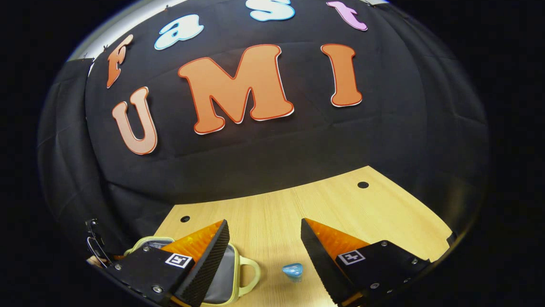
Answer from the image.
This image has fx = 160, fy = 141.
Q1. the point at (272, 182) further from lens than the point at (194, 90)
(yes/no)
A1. Yes

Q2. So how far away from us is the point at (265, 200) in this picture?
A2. 65.3 cm

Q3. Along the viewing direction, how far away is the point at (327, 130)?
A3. 56.9 cm

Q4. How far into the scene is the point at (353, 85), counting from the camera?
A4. 48.6 cm

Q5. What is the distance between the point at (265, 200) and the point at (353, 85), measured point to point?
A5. 65.9 cm

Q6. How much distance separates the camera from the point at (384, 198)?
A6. 47.2 cm

